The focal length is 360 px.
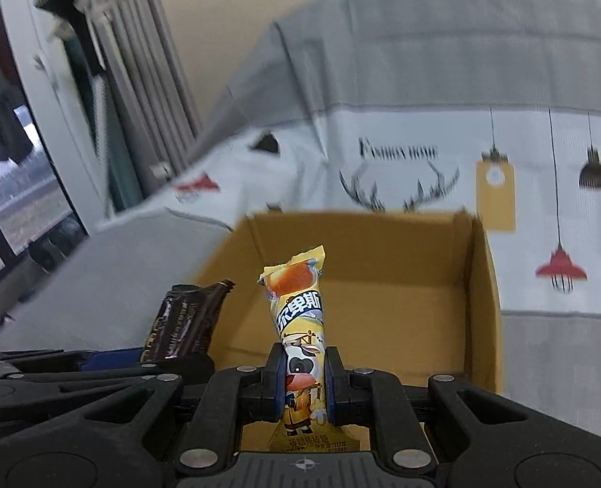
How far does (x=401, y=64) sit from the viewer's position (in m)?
0.530

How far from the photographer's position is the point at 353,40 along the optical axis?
1.814 feet

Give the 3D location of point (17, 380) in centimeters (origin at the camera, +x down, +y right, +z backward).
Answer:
(5.9, -13.0, -11.8)

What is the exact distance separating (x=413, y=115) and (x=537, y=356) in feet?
1.312

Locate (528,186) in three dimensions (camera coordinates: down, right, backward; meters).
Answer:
(-0.092, 0.336, -0.454)

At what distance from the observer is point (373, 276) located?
440mm

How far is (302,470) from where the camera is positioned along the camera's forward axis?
52mm

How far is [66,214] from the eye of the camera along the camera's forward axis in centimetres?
230.8

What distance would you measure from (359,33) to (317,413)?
0.617 m

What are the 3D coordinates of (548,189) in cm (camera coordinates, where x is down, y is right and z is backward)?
(-8.7, 36.4, -43.9)

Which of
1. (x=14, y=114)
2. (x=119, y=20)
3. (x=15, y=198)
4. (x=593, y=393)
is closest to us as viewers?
(x=593, y=393)

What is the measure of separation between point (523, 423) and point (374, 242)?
0.359 meters

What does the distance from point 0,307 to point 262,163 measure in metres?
2.414

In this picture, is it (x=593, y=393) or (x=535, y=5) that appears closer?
(x=593, y=393)

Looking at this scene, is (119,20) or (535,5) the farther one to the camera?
(119,20)

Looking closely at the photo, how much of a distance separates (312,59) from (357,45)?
0.270ft

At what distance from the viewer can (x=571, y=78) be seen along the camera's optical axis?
1.322 ft

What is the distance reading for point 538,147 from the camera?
447mm

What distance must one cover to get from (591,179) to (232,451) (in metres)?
0.581

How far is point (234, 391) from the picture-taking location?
0.082 m

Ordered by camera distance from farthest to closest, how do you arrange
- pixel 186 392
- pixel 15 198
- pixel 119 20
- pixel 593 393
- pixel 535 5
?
pixel 15 198, pixel 119 20, pixel 535 5, pixel 593 393, pixel 186 392

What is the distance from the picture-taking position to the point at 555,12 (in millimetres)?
384

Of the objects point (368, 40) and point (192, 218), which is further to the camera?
point (368, 40)
